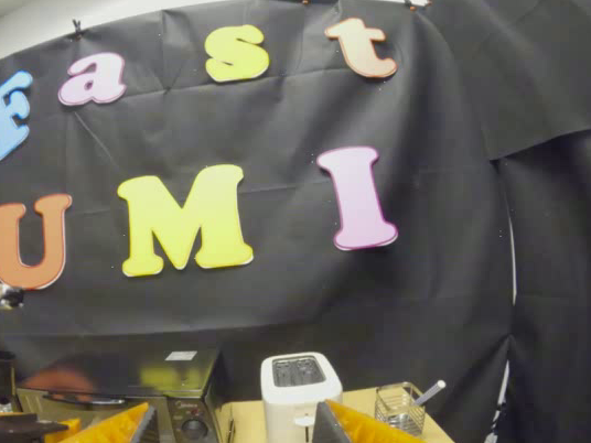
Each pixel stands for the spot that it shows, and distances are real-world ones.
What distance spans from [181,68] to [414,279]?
0.957 meters

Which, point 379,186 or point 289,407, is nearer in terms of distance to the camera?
point 289,407

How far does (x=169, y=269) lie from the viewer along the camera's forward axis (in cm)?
86.6

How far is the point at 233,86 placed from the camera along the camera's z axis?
0.959 m

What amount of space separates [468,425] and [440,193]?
0.827 meters

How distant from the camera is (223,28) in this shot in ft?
3.252

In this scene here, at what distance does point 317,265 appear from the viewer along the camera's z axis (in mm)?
898

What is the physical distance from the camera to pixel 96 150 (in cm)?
87.9

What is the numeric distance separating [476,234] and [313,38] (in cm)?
82.5

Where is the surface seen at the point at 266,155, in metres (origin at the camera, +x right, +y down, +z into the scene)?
(-0.073, -0.201, 0.936)

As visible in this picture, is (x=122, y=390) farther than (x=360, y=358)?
No

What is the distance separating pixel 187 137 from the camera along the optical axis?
3.046 feet

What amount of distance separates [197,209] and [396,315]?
616mm

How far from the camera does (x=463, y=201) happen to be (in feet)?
3.091

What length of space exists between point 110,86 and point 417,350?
49.37 inches

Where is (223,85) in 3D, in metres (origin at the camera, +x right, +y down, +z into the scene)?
(-0.189, -0.460, 0.958)

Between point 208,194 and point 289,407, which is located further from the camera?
point 208,194

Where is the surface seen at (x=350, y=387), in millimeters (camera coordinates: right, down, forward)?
(170, 498, 859)

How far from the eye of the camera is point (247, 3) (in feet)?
3.332

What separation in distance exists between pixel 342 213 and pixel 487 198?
460mm

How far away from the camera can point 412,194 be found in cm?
94.2
